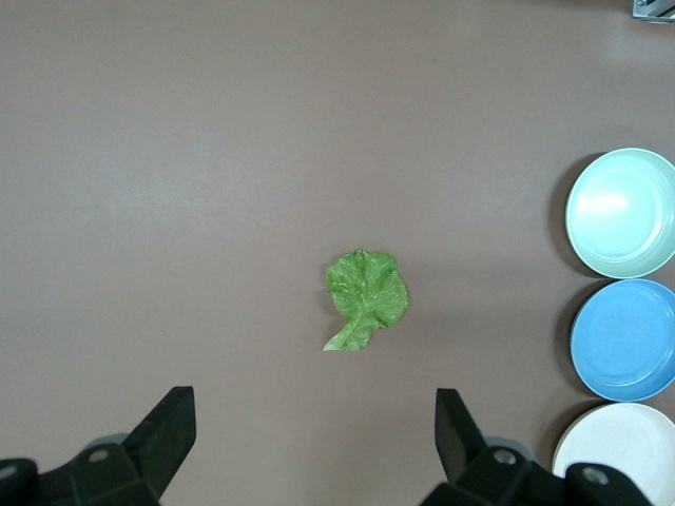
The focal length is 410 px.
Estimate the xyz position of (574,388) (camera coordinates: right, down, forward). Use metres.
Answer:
(0.379, 0.213, 0.659)

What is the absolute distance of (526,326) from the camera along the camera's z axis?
0.645 metres

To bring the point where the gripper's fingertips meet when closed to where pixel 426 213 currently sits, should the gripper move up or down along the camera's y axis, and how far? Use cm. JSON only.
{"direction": "up", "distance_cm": 12.9}

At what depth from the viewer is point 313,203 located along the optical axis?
0.606 m

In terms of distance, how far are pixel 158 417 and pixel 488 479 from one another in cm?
9.7

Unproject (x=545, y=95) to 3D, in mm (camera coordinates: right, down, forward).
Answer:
(312, -247, 618)

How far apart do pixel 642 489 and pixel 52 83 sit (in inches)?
43.37

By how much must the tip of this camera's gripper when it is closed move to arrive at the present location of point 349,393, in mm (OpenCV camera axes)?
(24, 149, 469)

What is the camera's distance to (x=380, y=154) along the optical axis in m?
0.607

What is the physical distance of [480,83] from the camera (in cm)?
61.0

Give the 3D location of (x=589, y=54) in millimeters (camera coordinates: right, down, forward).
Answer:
(378, -310, 618)

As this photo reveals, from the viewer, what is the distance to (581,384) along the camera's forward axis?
65.9 centimetres

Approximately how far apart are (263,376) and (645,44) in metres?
0.775

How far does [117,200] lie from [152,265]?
104mm

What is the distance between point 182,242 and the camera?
59.7 cm

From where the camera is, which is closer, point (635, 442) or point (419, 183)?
point (419, 183)

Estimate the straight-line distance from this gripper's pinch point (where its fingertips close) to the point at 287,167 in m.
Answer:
0.481

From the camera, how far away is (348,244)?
0.615 meters

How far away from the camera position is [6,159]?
0.570m

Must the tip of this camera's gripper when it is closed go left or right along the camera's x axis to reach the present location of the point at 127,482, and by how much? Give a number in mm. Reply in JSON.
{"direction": "left", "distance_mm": 37}

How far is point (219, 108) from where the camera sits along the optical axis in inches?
23.03

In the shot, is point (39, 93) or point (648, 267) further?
point (648, 267)

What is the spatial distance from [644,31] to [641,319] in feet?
1.468

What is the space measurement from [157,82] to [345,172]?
295 mm
